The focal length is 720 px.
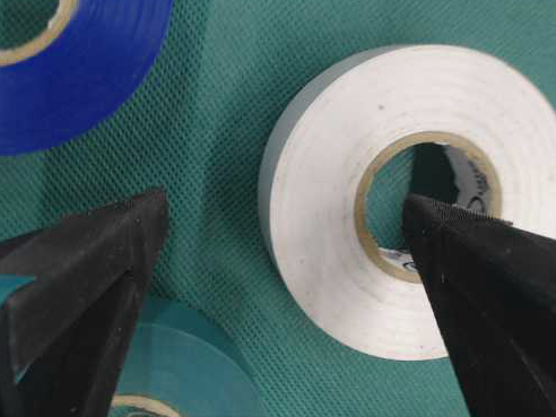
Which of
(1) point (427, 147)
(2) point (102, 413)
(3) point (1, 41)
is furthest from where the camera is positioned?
(1) point (427, 147)

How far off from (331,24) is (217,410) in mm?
96

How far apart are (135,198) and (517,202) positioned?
0.090m

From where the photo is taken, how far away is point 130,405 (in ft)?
0.544

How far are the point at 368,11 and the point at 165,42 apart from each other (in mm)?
50

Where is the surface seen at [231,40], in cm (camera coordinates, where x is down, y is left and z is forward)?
(-4.0, 1.1, 16.9)

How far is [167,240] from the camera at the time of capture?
17.5 cm

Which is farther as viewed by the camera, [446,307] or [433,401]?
[433,401]

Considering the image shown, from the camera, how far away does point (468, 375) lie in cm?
13.4

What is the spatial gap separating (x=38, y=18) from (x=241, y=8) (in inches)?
1.81

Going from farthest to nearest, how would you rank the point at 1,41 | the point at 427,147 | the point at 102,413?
the point at 427,147
the point at 1,41
the point at 102,413

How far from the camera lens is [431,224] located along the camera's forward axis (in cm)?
15.0

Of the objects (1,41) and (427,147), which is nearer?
(1,41)

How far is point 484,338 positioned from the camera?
0.427ft

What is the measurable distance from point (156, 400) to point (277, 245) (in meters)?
0.045

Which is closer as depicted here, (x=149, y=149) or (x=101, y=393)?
(x=101, y=393)

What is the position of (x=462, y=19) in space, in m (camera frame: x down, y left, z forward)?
(-0.048, -0.047, 0.179)

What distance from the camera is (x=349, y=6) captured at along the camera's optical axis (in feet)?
0.568

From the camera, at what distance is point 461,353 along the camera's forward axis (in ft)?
0.450

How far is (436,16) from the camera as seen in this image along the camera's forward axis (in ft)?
0.584

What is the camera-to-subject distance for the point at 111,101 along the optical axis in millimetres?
150

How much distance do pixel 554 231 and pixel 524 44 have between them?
1.92 inches

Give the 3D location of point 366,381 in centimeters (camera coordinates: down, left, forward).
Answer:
(4.7, -2.4, 19.6)
